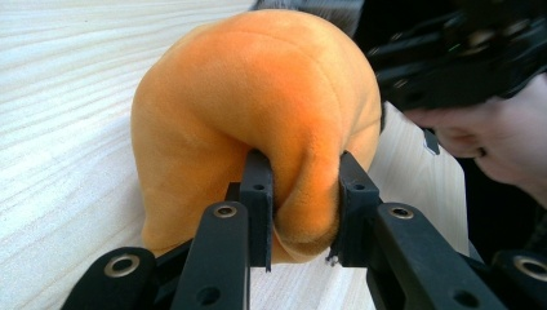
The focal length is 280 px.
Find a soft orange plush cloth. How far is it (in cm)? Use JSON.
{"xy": [261, 84], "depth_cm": 7.8}
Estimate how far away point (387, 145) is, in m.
0.33
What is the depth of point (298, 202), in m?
0.08
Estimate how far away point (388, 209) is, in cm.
7.1
